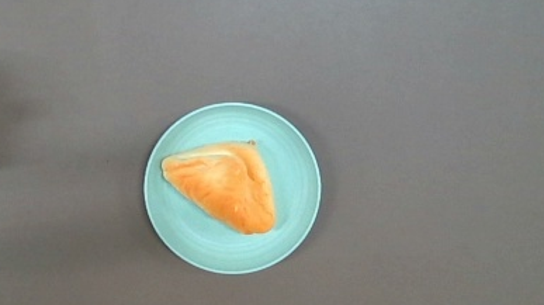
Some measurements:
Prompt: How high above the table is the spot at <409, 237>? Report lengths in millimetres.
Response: Its height is 0 mm.

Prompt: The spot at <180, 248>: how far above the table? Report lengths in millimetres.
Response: Its height is 16 mm.

